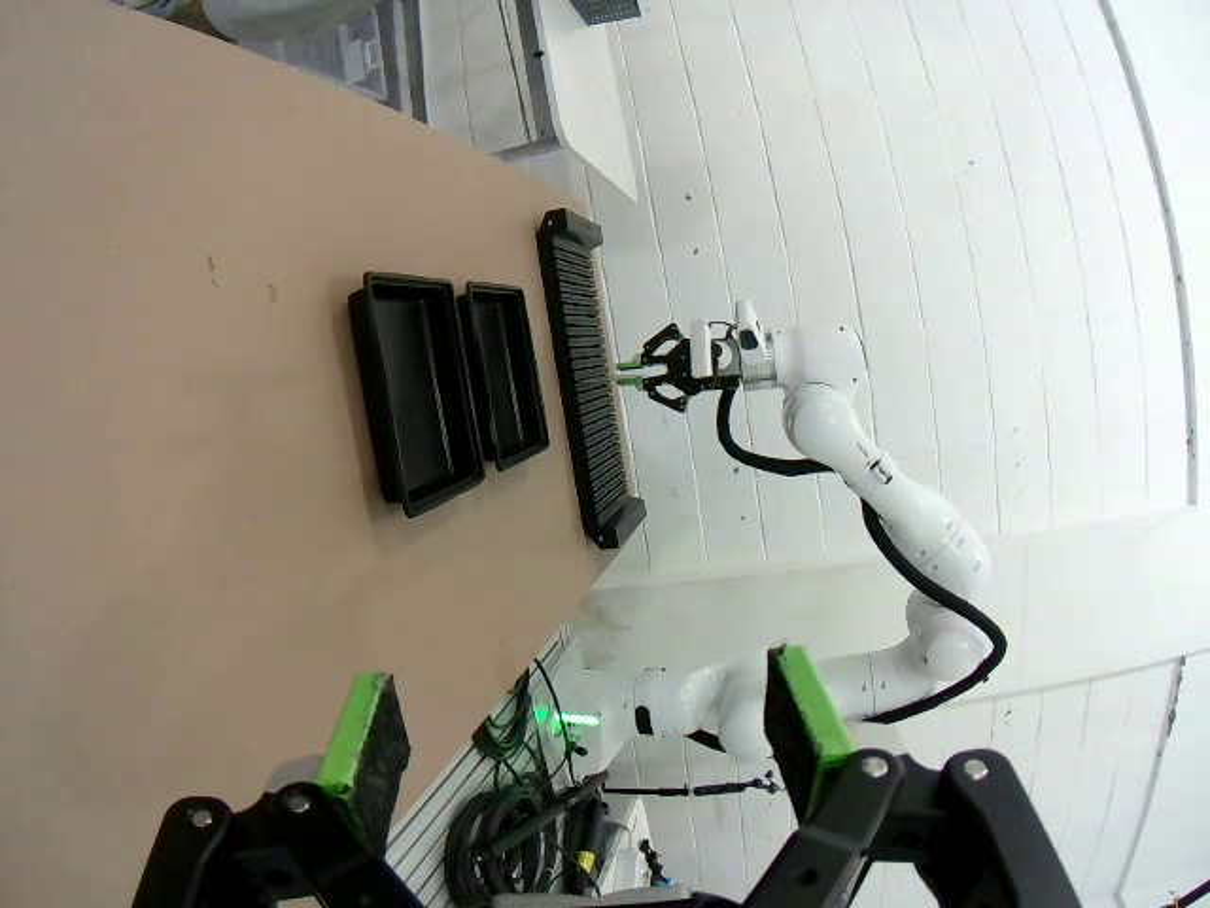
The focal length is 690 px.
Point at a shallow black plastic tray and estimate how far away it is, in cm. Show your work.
Pixel: (405, 316)
Edges: (396, 276), (435, 505)
Size in the image = √((435 - 396)² + (505 - 276)²) = 232 px
Actual size ≈ 19.1 cm
Distance = focal length × actual size / size in the image = 690 × 19.1 / 232 = 56.8 cm
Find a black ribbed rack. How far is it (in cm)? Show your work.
Pixel: (611, 511)
Edges: (564, 210), (617, 547)
Size in the image = √((617 - 564)² + (547 - 210)²) = 341 px
Actual size ≈ 47.6 cm
Distance = focal length × actual size / size in the image = 690 × 47.6 / 341 = 96.3 cm
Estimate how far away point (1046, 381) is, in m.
1.807
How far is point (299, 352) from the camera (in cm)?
43.9
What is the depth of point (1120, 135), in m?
1.574
